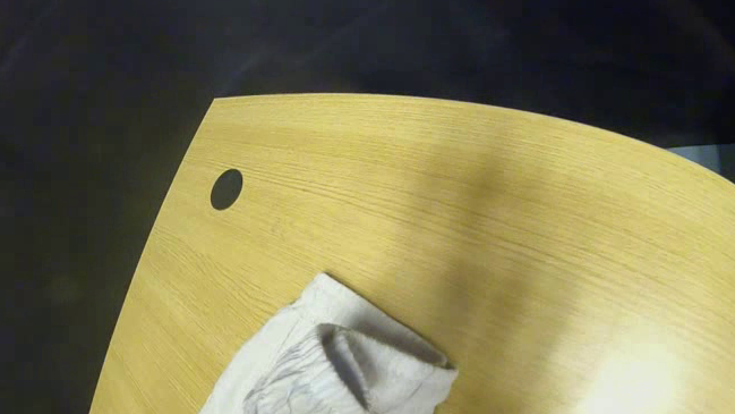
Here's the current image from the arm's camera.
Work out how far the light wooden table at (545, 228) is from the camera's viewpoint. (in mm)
222 mm
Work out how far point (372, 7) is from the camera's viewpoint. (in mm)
513 mm
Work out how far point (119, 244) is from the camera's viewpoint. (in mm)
406 mm
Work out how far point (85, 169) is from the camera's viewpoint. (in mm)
353 mm
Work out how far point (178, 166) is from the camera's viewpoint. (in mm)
472 mm
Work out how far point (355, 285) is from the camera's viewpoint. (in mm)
267 mm
